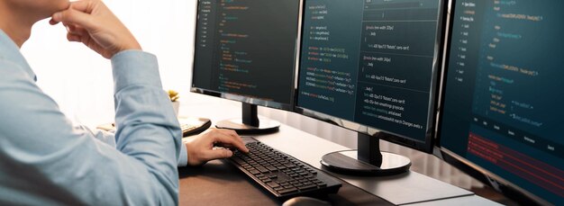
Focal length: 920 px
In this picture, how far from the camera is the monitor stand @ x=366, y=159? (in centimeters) 250.6
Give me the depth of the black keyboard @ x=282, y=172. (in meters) 2.335
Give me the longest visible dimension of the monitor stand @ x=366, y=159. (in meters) 0.241
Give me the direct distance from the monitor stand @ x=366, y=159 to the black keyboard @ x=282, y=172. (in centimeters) 28.7
